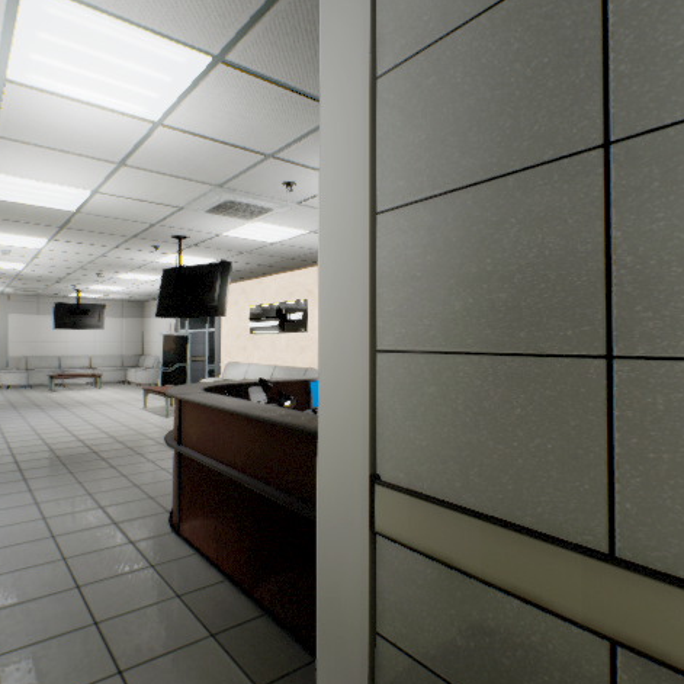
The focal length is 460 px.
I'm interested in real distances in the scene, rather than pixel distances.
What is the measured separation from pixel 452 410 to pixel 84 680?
2275 mm

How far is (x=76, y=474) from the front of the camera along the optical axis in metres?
5.54

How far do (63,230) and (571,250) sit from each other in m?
7.22

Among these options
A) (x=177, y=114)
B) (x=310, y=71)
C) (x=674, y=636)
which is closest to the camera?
(x=674, y=636)

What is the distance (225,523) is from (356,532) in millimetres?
1875

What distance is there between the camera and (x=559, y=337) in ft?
3.91

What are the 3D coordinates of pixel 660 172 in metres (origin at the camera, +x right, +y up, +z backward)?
(0.67, 0.36, -1.04)

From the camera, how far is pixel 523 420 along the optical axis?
1.26 m

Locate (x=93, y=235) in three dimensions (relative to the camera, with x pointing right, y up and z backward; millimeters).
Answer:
(-3882, 1651, -6874)

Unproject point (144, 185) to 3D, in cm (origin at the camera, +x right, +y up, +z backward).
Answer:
(-208, 165, -466)

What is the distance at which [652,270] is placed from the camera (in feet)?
3.45

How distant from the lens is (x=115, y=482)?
5248mm

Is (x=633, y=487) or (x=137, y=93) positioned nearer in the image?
(x=633, y=487)

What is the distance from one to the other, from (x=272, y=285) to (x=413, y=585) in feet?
33.4

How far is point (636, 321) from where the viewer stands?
1.07 meters

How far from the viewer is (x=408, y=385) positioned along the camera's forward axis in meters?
1.55

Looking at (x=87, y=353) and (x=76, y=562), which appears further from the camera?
(x=87, y=353)

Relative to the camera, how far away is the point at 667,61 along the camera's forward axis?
103 cm

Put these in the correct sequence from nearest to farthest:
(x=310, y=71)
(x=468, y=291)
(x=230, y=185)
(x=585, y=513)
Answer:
1. (x=585, y=513)
2. (x=468, y=291)
3. (x=310, y=71)
4. (x=230, y=185)

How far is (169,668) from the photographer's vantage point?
7.60ft

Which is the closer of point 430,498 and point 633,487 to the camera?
point 633,487

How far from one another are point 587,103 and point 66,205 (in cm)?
582

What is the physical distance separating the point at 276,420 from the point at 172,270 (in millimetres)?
5697
